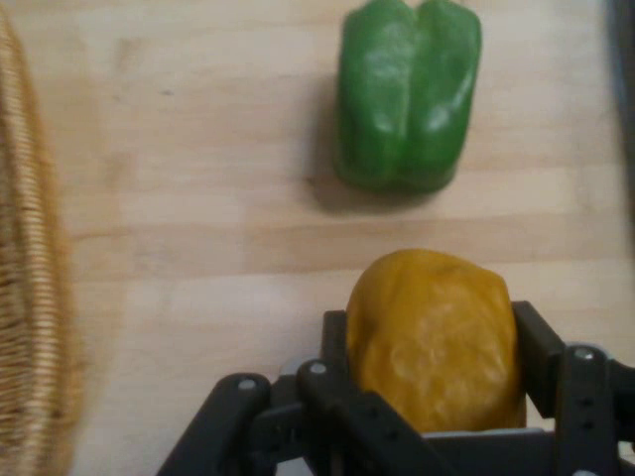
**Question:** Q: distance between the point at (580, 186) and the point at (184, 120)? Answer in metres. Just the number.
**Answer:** 0.210

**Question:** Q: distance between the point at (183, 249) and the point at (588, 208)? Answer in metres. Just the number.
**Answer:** 0.204

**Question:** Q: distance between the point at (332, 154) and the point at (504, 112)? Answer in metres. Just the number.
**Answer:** 0.092

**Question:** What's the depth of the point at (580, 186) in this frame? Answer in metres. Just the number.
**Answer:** 0.300

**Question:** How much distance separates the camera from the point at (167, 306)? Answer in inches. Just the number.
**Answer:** 11.9

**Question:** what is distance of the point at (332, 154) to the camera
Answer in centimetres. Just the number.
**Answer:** 31.7

